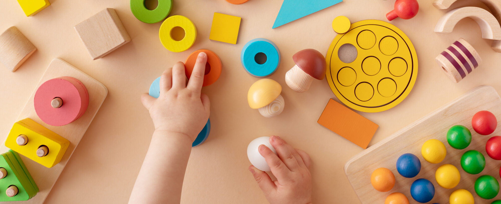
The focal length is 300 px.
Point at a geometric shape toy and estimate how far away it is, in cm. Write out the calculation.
Pixel: (372, 66)
Edges: (346, 104), (397, 28)
Span in pixels = √((397 - 346)² + (104 - 28)²) = 92 px
Physical span ≈ 12.2 cm
Distance from the camera = focal length × physical span / span in pixels = 300 × 12.2 / 92 = 39.8 cm
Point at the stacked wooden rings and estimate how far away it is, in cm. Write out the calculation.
Pixel: (61, 100)
Edges: (35, 109), (87, 91)
Span in pixels = √((87 - 35)² + (109 - 91)²) = 55 px
Physical span ≈ 7.0 cm
Distance from the camera = focal length × physical span / span in pixels = 300 × 7.0 / 55 = 38.2 cm
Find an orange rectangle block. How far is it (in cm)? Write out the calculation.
Pixel: (347, 123)
Edges: (323, 110), (371, 137)
Span in pixels = √((371 - 323)² + (137 - 110)²) = 55 px
Physical span ≈ 7.5 cm
Distance from the camera = focal length × physical span / span in pixels = 300 × 7.5 / 55 = 40.9 cm
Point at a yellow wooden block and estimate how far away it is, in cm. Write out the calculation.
Pixel: (37, 141)
Edges: (10, 130), (63, 154)
Span in pixels = √((63 - 10)² + (154 - 130)²) = 58 px
Physical span ≈ 7.4 cm
Distance from the camera = focal length × physical span / span in pixels = 300 × 7.4 / 58 = 38.3 cm
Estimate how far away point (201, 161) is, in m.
0.412
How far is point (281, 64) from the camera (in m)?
0.403
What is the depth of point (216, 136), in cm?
41.0
